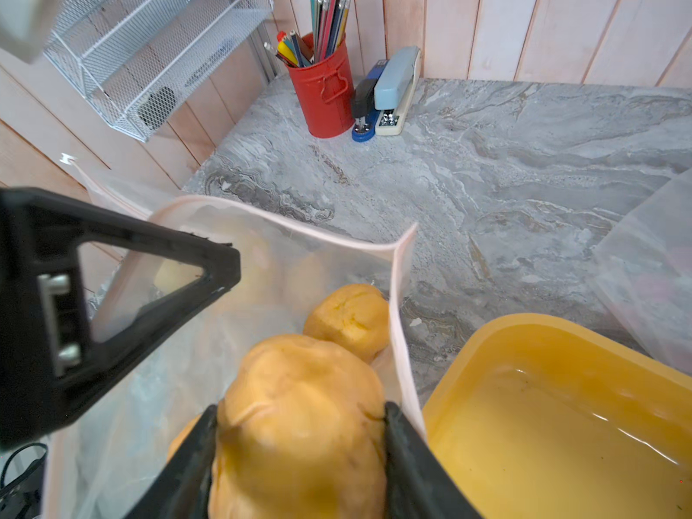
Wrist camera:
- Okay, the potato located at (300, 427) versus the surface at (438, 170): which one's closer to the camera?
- The potato located at (300, 427)
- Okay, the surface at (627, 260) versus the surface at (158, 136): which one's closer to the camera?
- The surface at (627, 260)
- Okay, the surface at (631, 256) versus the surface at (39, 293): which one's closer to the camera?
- The surface at (39, 293)
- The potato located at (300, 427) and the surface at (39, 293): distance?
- 77 mm
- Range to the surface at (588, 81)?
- 437 mm
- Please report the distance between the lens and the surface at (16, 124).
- 348 mm
